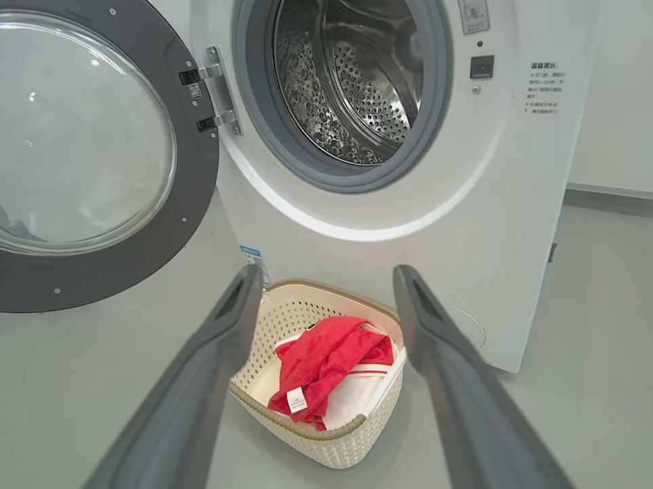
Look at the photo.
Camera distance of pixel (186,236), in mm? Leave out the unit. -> 523
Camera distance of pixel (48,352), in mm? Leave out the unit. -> 719
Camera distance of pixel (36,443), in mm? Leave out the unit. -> 538
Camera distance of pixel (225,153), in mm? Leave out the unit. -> 572
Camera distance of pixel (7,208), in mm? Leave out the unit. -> 339
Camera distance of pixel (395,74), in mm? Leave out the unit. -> 692
